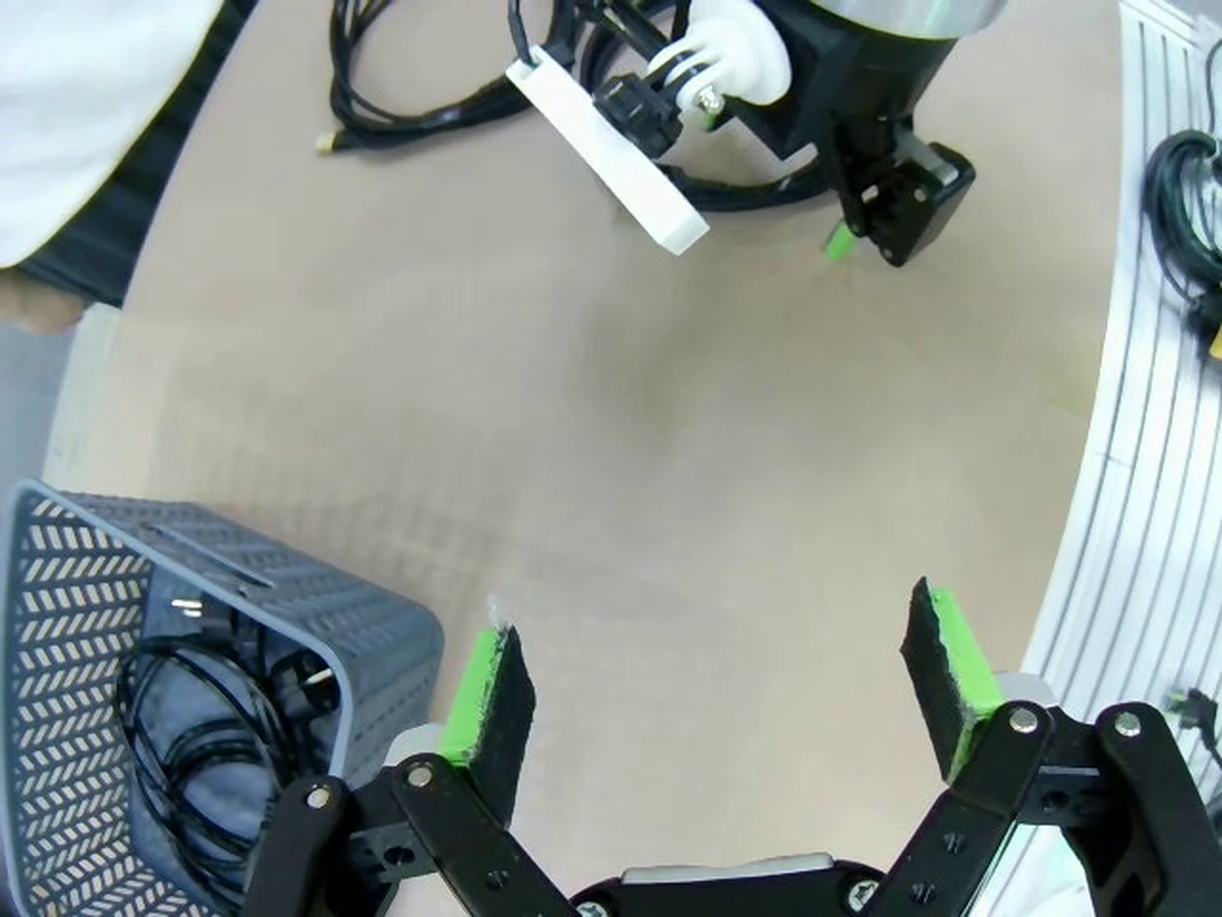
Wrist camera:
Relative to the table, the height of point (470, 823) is 26.0 cm.
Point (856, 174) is 8.7 cm above the table.
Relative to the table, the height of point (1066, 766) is 25.4 cm.
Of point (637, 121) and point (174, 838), point (637, 121) is higher.
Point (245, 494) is 0.0 cm above the table.
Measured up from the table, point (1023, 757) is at 25.8 cm.
